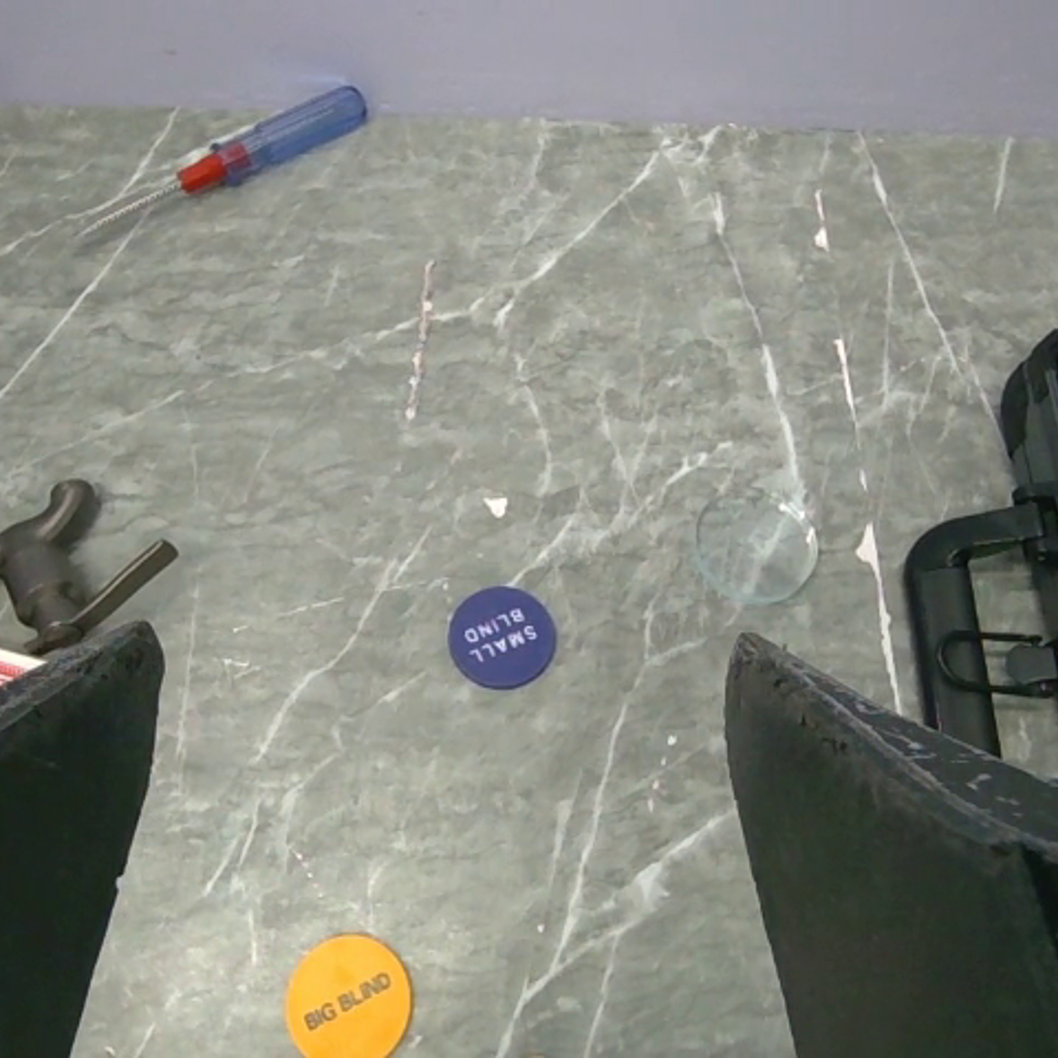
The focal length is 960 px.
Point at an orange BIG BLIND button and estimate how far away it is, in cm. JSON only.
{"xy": [349, 986], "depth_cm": 36.5}
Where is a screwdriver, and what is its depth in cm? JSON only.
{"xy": [329, 115], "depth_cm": 56.5}
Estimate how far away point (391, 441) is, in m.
0.477
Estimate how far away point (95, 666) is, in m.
0.124
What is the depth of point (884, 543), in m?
0.452
